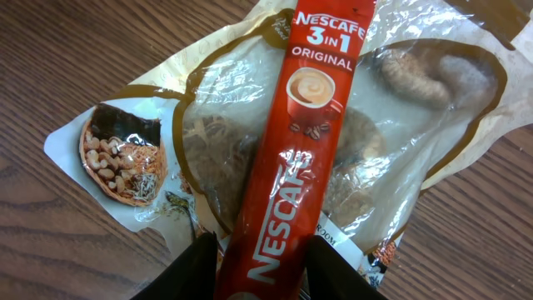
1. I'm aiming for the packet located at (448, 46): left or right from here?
right
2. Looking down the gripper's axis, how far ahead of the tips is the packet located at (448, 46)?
2.0 in
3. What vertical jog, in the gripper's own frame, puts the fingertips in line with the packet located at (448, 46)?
up 2.5 in
